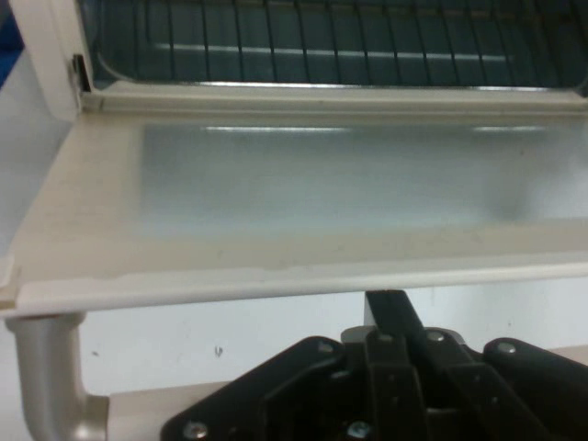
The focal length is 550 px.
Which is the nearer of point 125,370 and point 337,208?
point 125,370

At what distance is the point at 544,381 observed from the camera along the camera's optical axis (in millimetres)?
126

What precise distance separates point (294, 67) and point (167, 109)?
0.10 metres

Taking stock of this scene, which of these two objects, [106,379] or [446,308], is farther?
[446,308]

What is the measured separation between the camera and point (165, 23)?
0.41m

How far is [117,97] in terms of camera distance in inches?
14.27

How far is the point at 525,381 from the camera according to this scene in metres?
0.13

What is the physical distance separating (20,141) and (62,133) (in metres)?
0.03

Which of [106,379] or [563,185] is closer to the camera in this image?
[106,379]

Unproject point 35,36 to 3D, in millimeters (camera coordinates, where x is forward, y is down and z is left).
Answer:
(290, -95, 134)

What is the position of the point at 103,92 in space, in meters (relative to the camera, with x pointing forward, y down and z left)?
(0.357, -0.082, 0.122)

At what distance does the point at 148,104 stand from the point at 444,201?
0.24 metres

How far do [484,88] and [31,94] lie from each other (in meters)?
0.33

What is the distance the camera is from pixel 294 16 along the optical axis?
17.18 inches

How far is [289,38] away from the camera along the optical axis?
16.91 inches

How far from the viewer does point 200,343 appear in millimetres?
370

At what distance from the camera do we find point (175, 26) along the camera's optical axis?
413 mm
